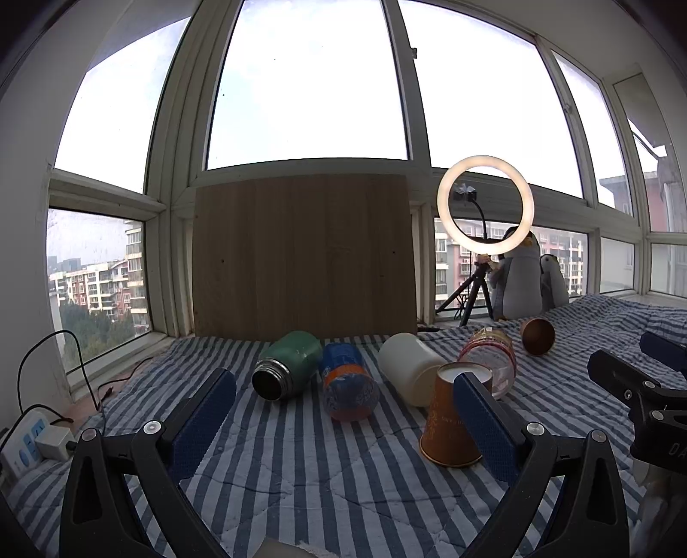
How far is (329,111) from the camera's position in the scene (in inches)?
24.37

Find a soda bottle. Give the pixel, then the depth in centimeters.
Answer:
[348,382], 27.5 centimeters

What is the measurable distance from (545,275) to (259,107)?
3.359 feet

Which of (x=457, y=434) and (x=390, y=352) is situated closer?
(x=457, y=434)

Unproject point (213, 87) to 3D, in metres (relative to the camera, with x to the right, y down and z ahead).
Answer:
(-0.402, -0.629, 0.549)

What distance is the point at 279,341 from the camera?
37.5 centimetres

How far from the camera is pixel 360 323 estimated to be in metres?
0.606

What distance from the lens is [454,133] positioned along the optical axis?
2.153 ft

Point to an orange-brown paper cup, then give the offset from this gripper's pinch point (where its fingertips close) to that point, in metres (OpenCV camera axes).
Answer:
[449,421], offset (0.086, 0.071, 0.056)

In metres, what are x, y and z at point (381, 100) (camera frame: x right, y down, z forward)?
(0.109, -0.567, 0.623)

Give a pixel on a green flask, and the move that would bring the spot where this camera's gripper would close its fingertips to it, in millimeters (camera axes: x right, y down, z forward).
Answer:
[288, 365], offset (-71, 58, 192)

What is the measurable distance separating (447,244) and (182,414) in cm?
74.5

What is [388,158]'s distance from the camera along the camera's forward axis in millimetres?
630

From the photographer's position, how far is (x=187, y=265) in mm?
659

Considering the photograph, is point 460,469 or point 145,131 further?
point 145,131

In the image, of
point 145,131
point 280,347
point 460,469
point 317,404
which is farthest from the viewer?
point 145,131

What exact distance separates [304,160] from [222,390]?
0.648 metres

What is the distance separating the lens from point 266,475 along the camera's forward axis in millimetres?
187

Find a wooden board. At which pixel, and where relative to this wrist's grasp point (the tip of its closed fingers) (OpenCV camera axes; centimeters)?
(303, 258), offset (-9.3, -11.3, 46.3)

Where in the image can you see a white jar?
(408, 369)

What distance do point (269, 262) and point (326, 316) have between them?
0.182m

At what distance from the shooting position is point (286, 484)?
0.178 metres

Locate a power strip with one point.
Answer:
(26,442)
